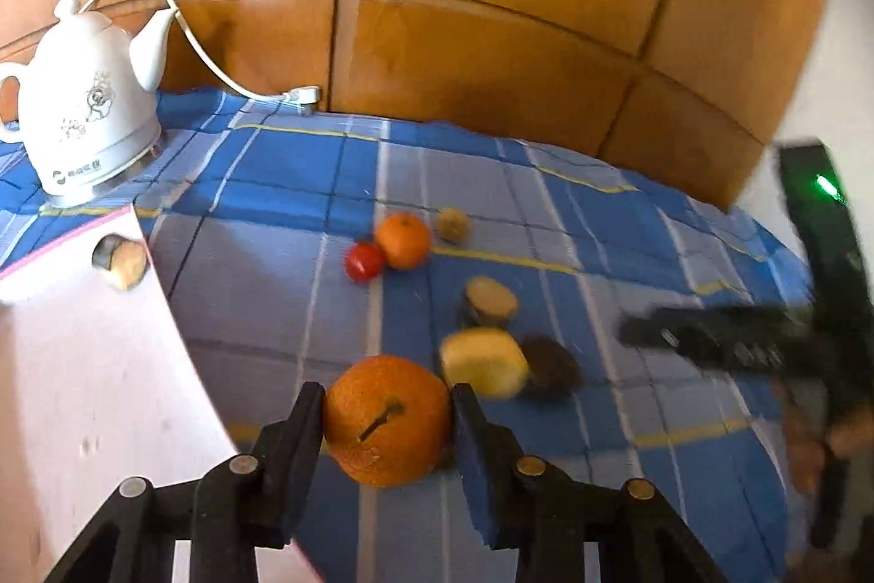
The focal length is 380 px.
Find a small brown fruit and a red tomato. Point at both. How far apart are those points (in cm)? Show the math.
Small brown fruit: pixel (453, 225), depth ≈ 28.2 cm
Red tomato: pixel (365, 261), depth ≈ 24.2 cm
Difference across the image ≈ 7.2 cm
Depth difference = 28.2 - 24.2 = 4.0 cm
Total distance = sqrt(difference across the image^2 + depth difference^2) = sqrt(7.2^2 + 4.0^2) = 8.2 cm
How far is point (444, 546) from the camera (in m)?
0.152
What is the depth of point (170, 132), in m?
0.351
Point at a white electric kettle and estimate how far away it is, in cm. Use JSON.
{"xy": [87, 110], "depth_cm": 21.6}
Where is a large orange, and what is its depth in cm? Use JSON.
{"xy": [387, 421], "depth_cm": 9.5}
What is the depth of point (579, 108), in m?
0.418
